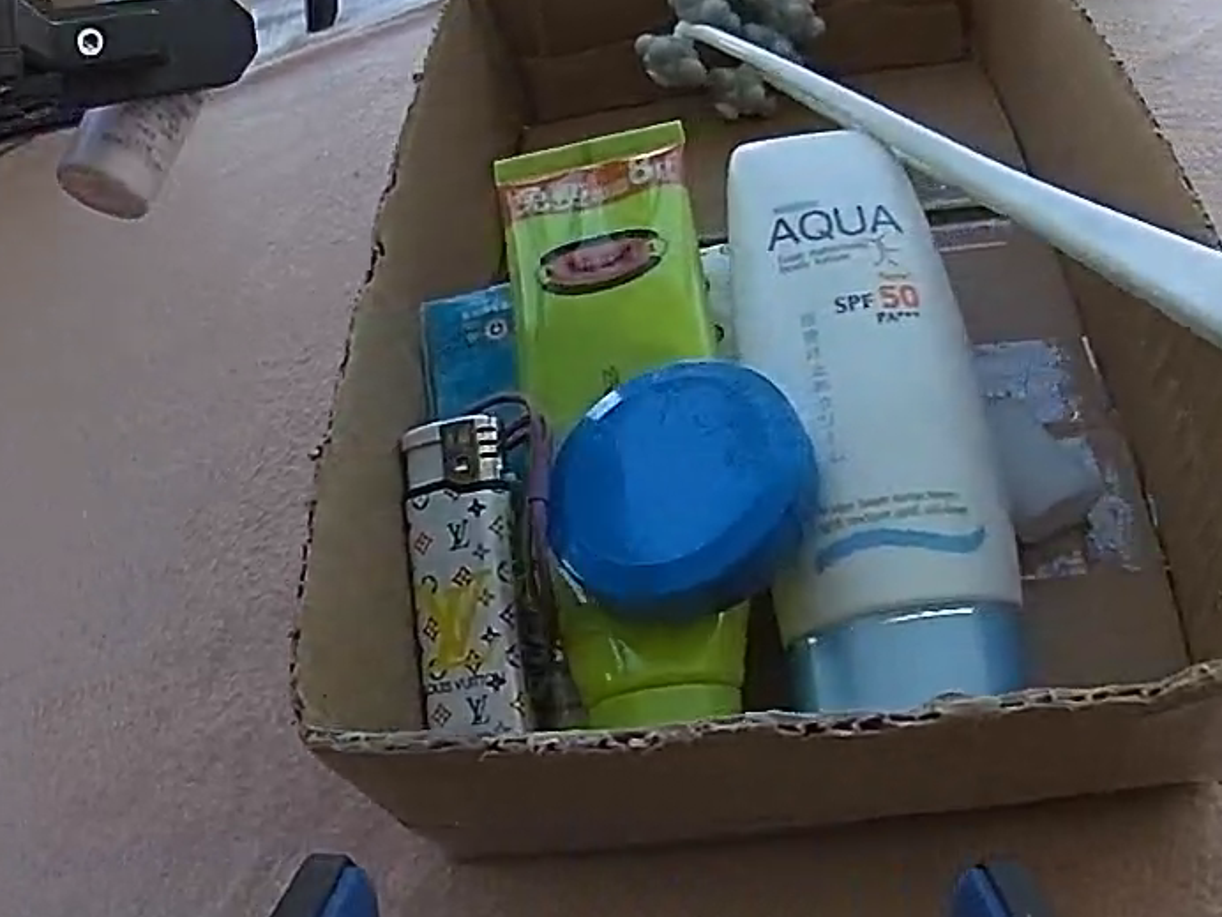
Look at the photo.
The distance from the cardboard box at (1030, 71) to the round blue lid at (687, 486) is 182 mm.
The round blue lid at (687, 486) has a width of 48 mm.
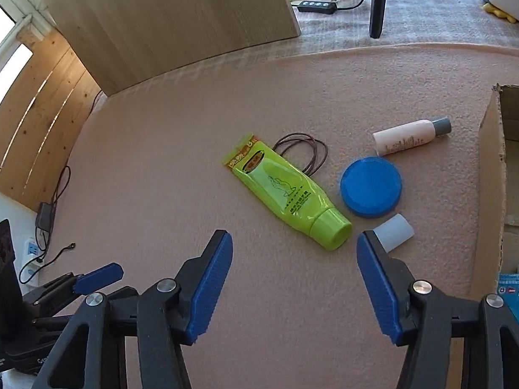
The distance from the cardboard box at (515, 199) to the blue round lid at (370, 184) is 128 mm.
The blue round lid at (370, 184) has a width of 49 mm.
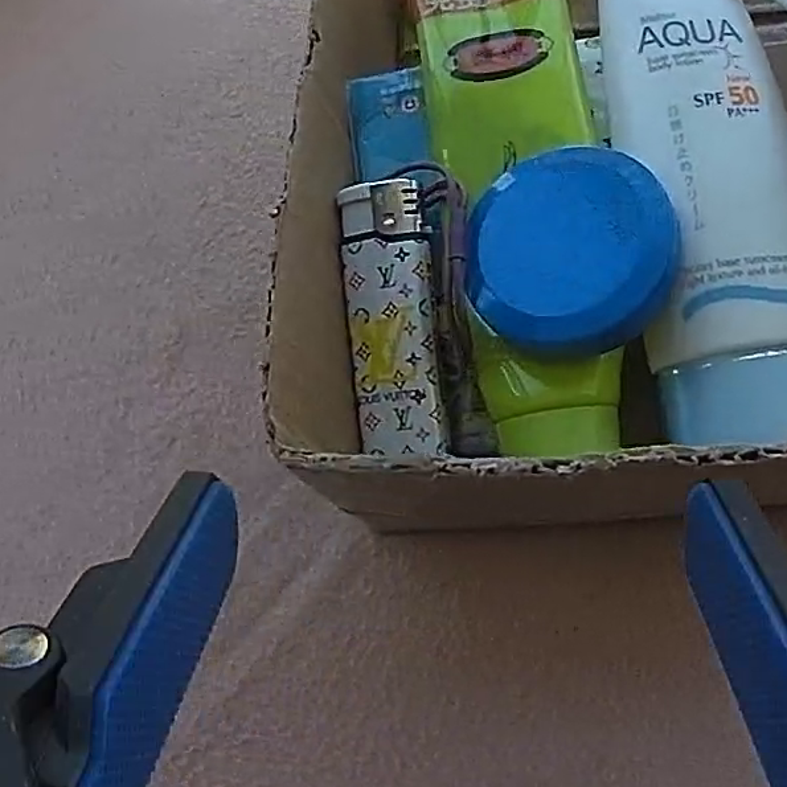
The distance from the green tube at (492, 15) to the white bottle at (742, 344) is 113 mm.
